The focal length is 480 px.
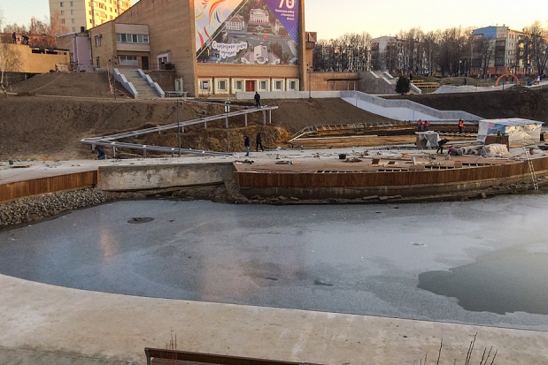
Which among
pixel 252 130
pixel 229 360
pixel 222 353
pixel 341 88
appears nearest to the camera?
pixel 229 360

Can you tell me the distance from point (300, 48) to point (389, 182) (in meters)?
33.6

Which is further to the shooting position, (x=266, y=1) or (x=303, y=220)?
(x=266, y=1)

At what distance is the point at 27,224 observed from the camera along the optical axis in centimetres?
1834

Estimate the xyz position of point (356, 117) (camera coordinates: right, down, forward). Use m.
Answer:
(7.55, -5.92, 43.59)

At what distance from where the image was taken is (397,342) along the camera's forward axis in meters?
7.25

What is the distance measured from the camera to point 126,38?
51.8 meters

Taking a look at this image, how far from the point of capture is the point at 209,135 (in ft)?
106

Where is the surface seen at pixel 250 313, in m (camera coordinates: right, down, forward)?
(-0.41, 2.32, 8.49)

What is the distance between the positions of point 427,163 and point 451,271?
12.9 meters

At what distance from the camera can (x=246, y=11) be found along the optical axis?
48.5 metres

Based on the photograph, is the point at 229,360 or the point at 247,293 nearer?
the point at 229,360

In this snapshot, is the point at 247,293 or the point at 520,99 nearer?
the point at 247,293

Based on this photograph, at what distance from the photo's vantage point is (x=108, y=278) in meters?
12.5

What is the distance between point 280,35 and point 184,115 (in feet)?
66.8

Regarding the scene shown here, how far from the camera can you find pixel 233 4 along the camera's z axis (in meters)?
47.6

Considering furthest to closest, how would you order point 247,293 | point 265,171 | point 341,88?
point 341,88 > point 265,171 > point 247,293

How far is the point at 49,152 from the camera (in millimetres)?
29196

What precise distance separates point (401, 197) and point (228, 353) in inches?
658

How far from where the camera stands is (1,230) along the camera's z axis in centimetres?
1745

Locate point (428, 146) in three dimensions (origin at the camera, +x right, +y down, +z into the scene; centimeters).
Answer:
(1056, -247, 3234)

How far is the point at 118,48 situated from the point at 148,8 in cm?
584

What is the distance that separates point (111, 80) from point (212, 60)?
9761mm
